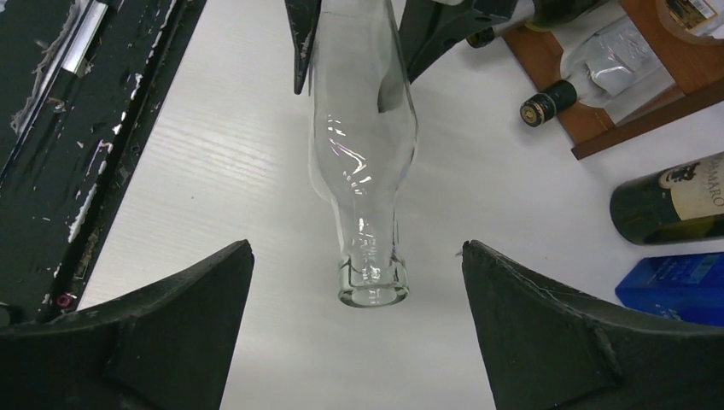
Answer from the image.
> In a 180-degree rotated copy of this photo, is the gripper to the right of the blue bottle at (672,286)?
[A] yes
[B] no
[A]
> To slide the wine rack at (692,61) toward the centre of the photo, which side of it should I push, right or left?
[A] left
[B] right
[B]
